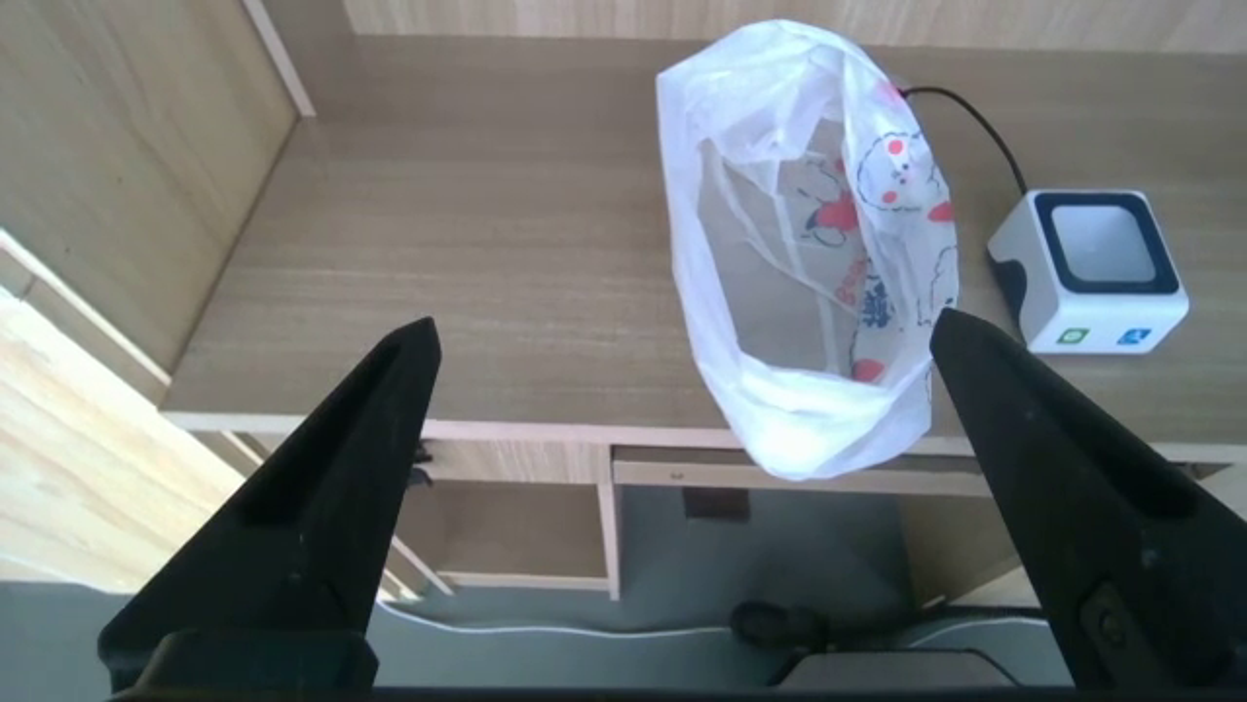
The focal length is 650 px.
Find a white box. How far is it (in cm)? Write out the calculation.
Position in the image: (1084, 272)
Opposite edges: (1088, 192), (1088, 351)
Size in pixels = 351 - 192 = 159 px
Actual size ≈ 11.9 cm
Depth = focal length * actual size / size in pixels = 650 * 11.9 / 159 = 48.6 cm
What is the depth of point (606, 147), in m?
0.606
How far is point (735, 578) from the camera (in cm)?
108.2
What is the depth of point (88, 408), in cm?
48.1
